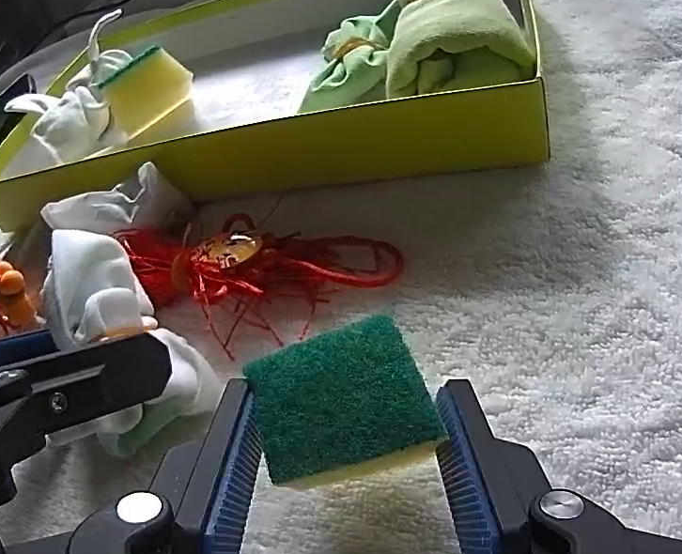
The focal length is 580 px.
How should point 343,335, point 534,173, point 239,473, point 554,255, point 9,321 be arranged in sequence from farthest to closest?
point 9,321 > point 534,173 > point 554,255 > point 343,335 > point 239,473

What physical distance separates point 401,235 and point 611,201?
69 mm

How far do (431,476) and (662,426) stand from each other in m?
0.057

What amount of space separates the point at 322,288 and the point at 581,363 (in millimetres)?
82

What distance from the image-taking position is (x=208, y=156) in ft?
0.683

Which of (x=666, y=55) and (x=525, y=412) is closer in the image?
(x=525, y=412)

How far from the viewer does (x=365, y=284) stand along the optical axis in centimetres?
17.3

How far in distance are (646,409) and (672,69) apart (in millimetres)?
154

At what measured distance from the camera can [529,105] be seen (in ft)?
0.552

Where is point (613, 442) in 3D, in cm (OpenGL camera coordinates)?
(6.4, -4.0, -12.2)

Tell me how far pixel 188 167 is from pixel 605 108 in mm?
162

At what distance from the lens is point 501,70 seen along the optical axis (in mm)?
185

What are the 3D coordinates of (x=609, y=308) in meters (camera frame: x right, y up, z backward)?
(0.072, -0.009, -0.145)

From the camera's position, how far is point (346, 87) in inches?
8.49

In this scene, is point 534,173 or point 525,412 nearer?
point 525,412

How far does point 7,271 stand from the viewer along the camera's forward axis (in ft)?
0.680

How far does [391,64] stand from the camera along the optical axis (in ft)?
0.640

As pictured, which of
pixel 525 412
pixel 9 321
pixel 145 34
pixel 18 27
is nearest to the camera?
pixel 525 412

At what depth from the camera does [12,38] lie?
0.621 meters

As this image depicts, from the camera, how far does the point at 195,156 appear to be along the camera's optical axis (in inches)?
8.24

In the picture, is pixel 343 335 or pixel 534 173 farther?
pixel 534 173

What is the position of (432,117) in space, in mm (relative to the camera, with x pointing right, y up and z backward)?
(29, 51, -179)

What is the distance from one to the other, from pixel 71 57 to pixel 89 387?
44.3 centimetres
